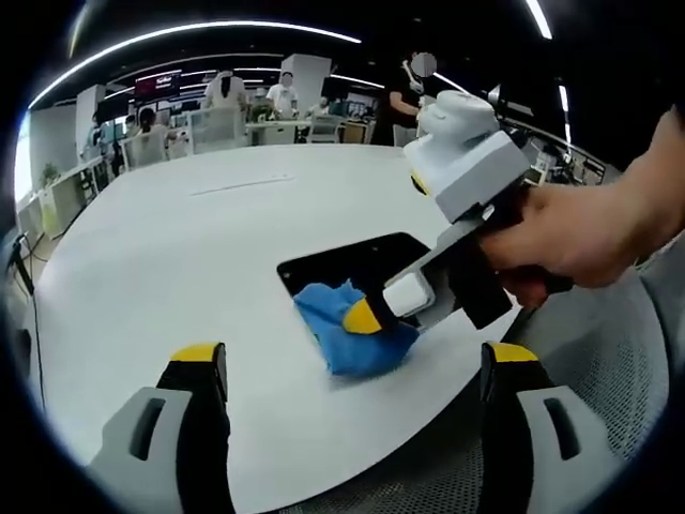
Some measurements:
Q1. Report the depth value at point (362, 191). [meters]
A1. ~0.571 meters

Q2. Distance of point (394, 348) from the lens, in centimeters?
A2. ~18.0 centimeters

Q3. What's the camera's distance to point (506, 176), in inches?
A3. ~3.7 inches

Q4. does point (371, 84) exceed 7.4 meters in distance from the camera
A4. nope

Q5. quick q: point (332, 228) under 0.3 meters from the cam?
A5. nope

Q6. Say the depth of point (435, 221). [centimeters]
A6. ~47.2 centimeters

